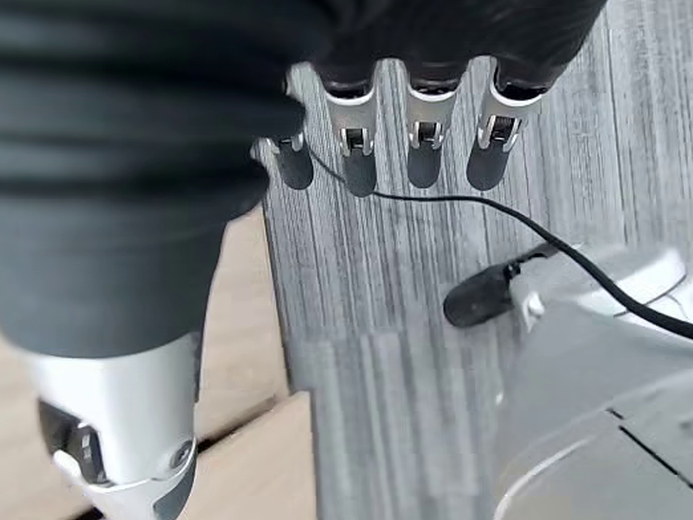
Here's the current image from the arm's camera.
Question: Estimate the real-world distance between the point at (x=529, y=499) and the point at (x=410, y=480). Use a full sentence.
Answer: A string stretched from the point at (x=529, y=499) to the point at (x=410, y=480) would measure 533mm.

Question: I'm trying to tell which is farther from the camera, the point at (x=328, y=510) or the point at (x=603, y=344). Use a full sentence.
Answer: When the point at (x=328, y=510) and the point at (x=603, y=344) are compared by camera distance, the farther is the point at (x=328, y=510).

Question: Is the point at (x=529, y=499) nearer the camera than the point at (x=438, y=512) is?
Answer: yes

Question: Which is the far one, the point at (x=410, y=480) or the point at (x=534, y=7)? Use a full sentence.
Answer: Between the point at (x=534, y=7) and the point at (x=410, y=480), the one that lies farther from the camera is the point at (x=410, y=480).

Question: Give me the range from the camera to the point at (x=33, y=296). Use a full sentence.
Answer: Seen from the camera, the point at (x=33, y=296) lies at a depth of 52mm.

